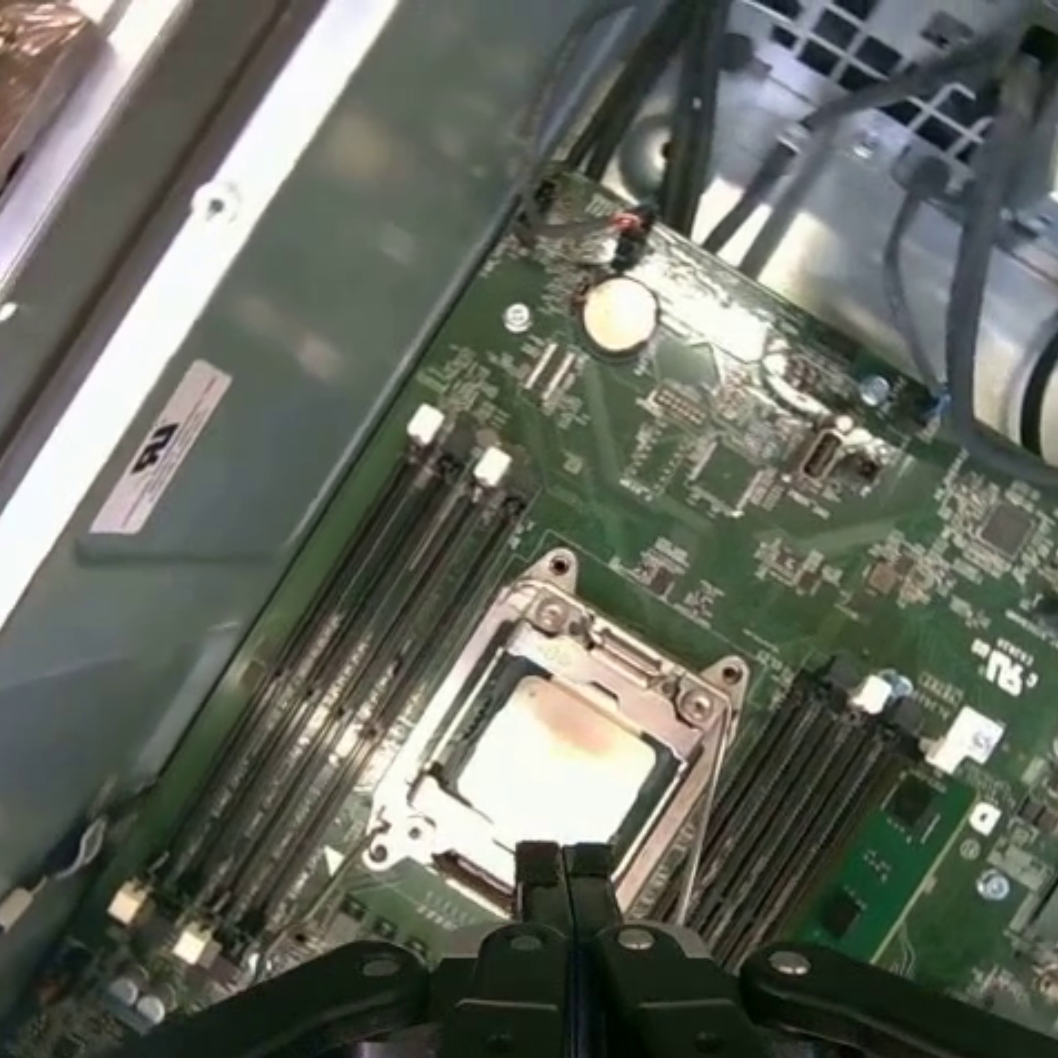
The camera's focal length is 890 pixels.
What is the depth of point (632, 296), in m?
0.239
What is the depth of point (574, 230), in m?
0.245
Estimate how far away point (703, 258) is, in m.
0.245
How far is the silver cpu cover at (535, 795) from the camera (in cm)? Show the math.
Physical span ≈ 8.1 cm
Opposite edges: (475, 891), (636, 638)
Span in the image = √((636 − 475)² + (891 − 638)²) = 300 px
Distance from the camera = focal length × physical span ÷ span in the image = 890 × 8.1 ÷ 300 = 24.0 cm
